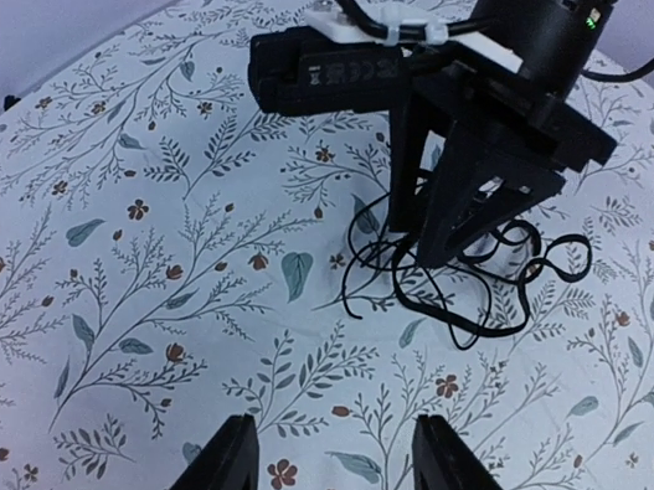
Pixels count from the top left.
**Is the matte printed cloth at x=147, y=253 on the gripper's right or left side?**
left

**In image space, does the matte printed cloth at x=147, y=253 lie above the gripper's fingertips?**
yes

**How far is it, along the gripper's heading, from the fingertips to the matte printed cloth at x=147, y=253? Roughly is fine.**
approx. 0.17 m

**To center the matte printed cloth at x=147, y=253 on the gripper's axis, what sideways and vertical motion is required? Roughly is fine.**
0.13 m left; 0.05 m down

